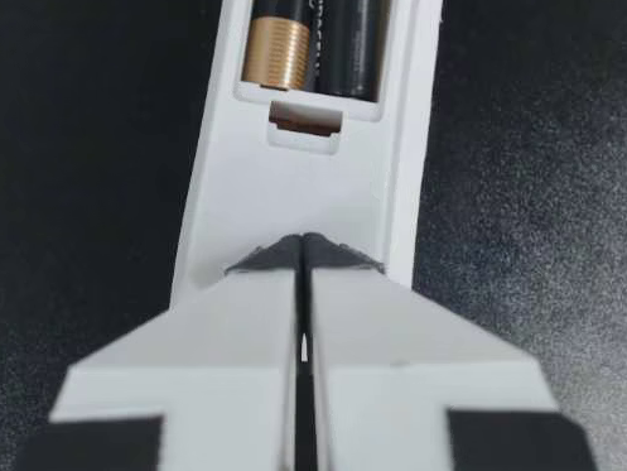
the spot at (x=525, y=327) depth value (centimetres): 20
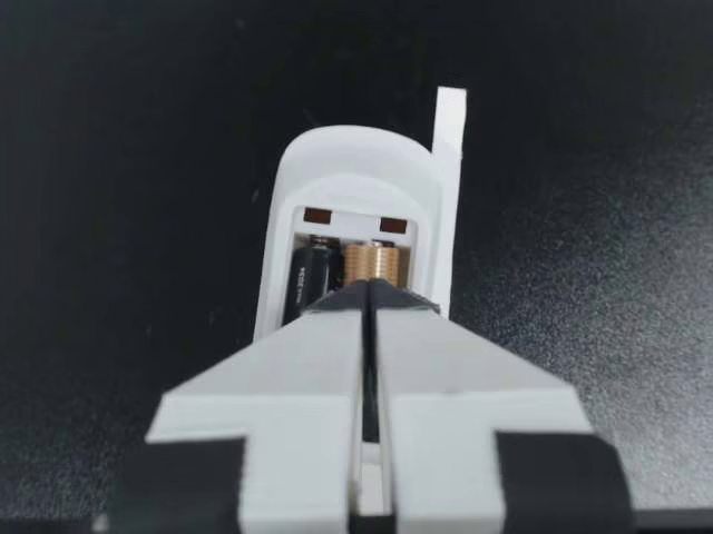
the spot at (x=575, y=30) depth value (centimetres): 23
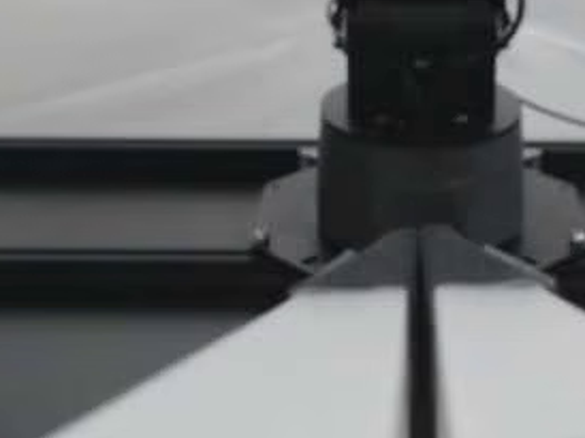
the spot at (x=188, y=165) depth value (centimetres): 92
